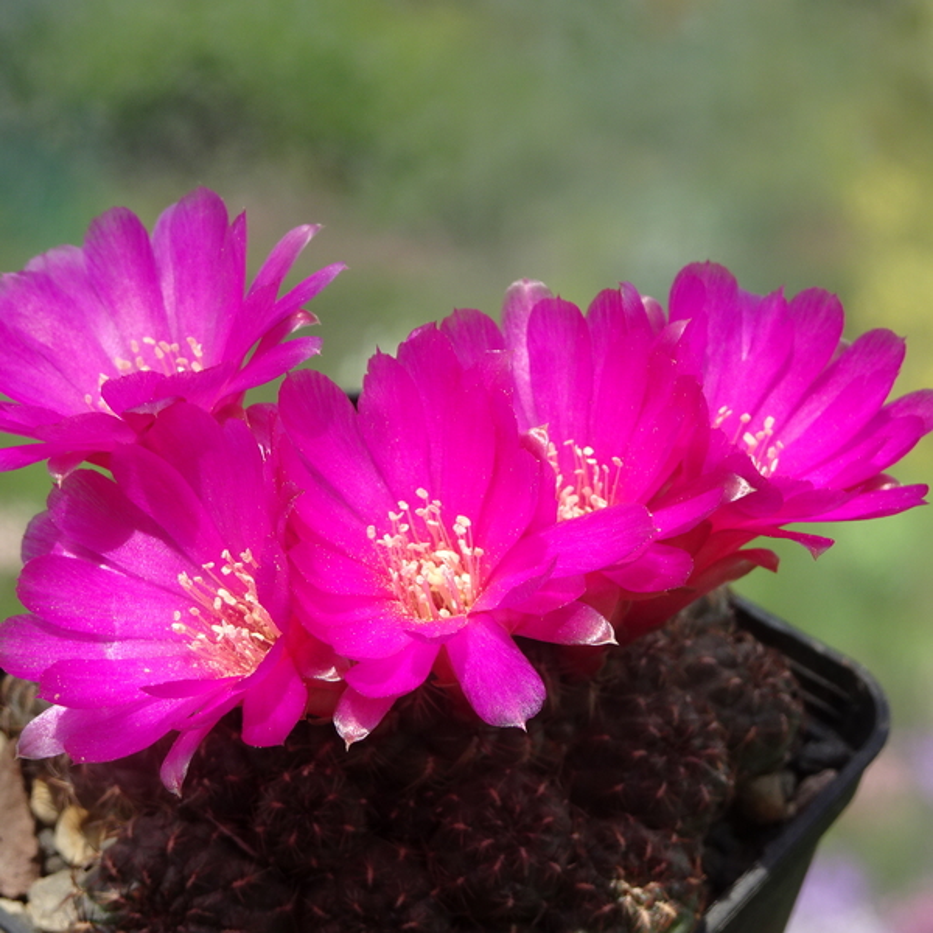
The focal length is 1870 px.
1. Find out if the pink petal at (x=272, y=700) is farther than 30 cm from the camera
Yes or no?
No
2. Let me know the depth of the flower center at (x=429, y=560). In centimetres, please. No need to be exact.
20 cm
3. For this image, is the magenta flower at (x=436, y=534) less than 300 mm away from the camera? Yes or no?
Yes
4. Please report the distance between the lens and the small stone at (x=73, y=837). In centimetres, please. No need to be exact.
22 cm
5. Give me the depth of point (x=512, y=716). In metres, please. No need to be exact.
0.17 m
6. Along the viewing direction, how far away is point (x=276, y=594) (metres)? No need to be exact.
0.18 m
